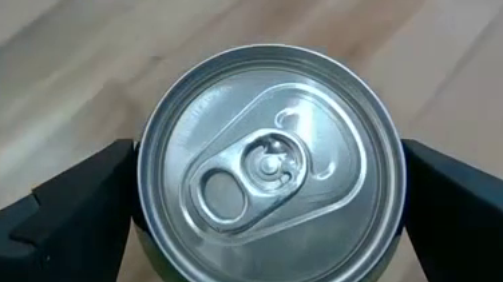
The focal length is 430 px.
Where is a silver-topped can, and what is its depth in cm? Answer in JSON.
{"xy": [272, 161], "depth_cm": 8.9}
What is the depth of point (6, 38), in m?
0.211
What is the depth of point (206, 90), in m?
0.099
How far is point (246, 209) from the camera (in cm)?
8.5
